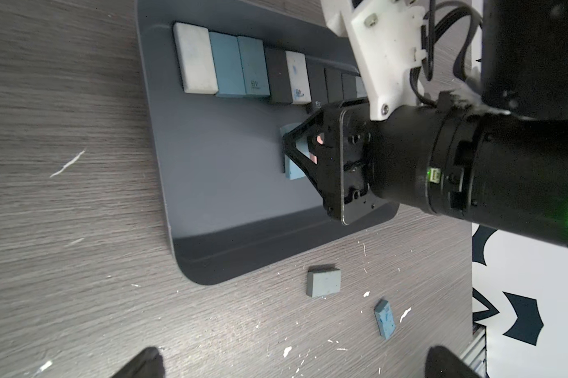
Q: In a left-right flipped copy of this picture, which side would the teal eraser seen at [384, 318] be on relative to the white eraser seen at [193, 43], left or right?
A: left
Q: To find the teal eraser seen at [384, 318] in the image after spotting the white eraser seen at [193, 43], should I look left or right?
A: right
